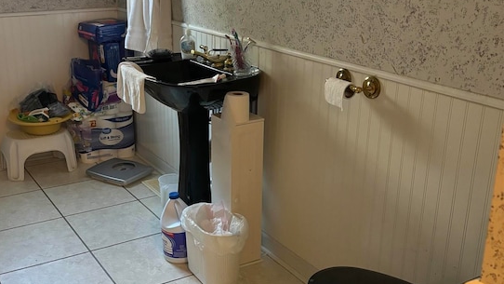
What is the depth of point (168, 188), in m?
3.127
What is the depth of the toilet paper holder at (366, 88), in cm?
197.5
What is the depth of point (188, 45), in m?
2.865
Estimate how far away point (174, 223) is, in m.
2.633
